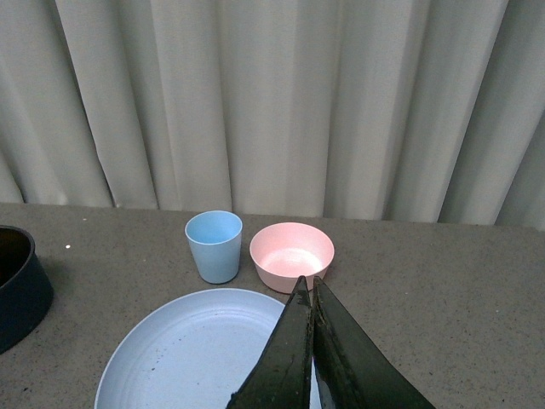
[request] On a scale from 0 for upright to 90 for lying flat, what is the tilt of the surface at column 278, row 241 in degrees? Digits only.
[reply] 18
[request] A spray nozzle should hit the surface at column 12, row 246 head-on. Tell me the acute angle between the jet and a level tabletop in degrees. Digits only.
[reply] 7
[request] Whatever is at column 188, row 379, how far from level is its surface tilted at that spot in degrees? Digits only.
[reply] 3
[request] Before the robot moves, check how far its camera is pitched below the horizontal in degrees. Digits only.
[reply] 32
